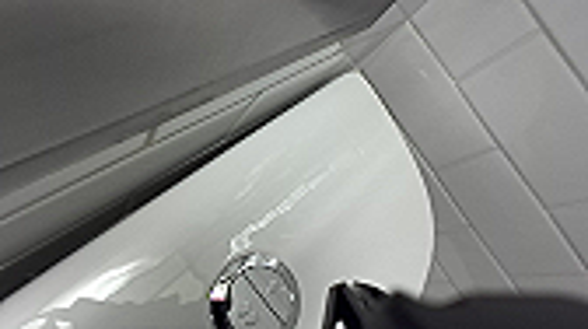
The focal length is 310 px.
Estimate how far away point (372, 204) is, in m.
0.261
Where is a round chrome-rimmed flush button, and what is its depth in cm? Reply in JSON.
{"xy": [253, 292], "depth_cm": 19.5}
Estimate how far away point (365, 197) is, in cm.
26.0
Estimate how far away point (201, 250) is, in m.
0.191
